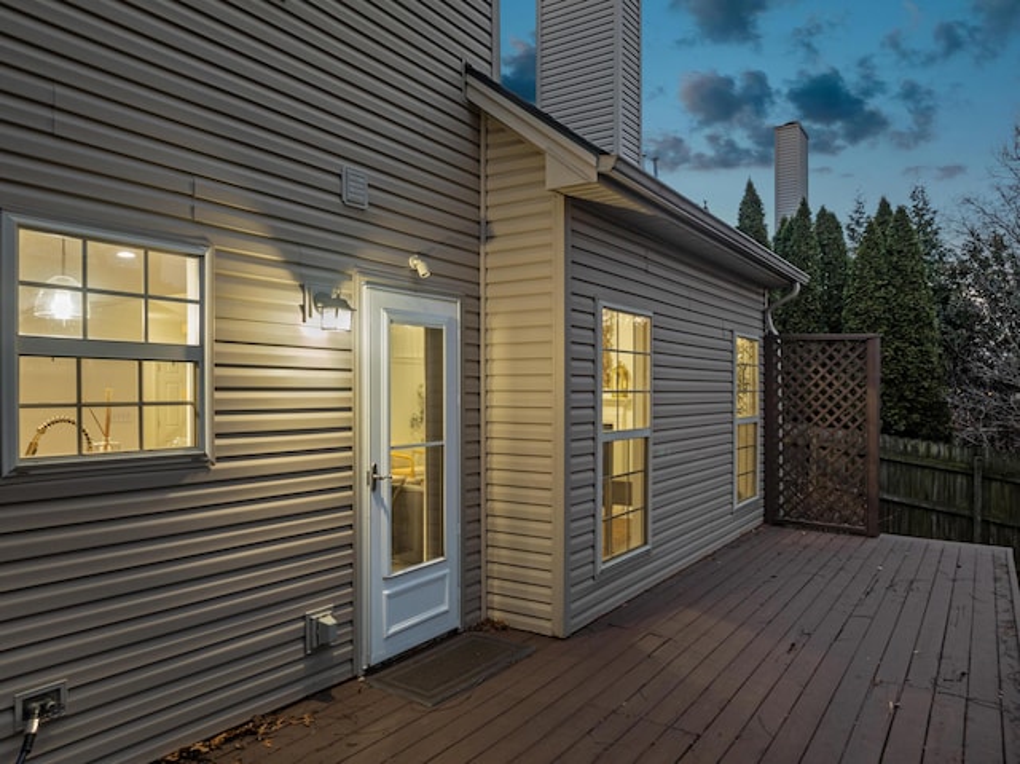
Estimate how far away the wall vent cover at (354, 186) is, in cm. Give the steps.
Edge pixels: (354, 168), (354, 208)
Physical span ≈ 19.7 cm
Span in pixels = 208 - 168 = 40 px
Focal length ≈ 670 px
Depth = focal length × physical span / span in pixels = 670 × 19.7 / 40 = 330.0 cm
